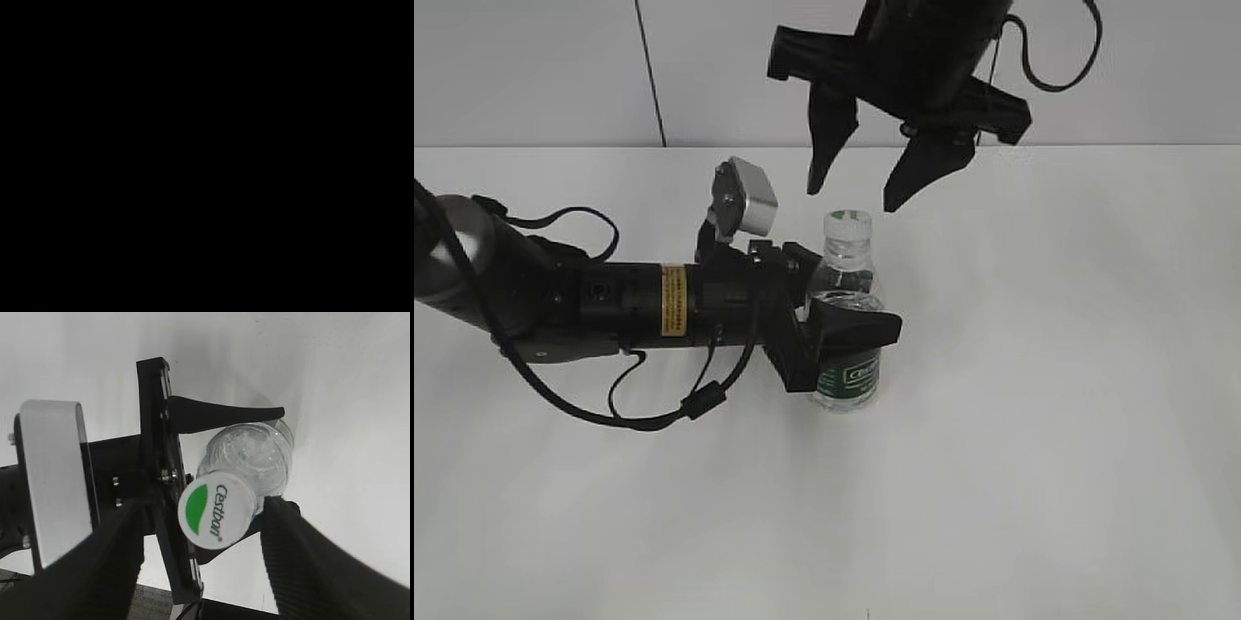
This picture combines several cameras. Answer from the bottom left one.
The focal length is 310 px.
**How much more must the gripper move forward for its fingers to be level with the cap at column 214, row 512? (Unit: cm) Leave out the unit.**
1.4

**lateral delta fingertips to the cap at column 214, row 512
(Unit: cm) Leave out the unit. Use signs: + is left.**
-0.5

